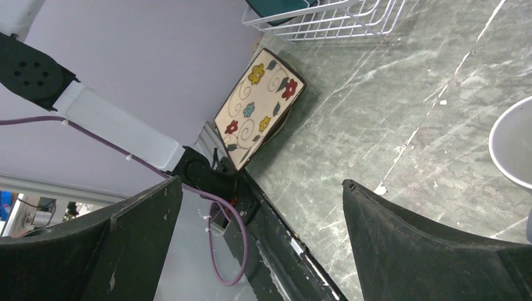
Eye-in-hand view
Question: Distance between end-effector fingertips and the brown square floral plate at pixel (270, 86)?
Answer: Approx. 42 cm.

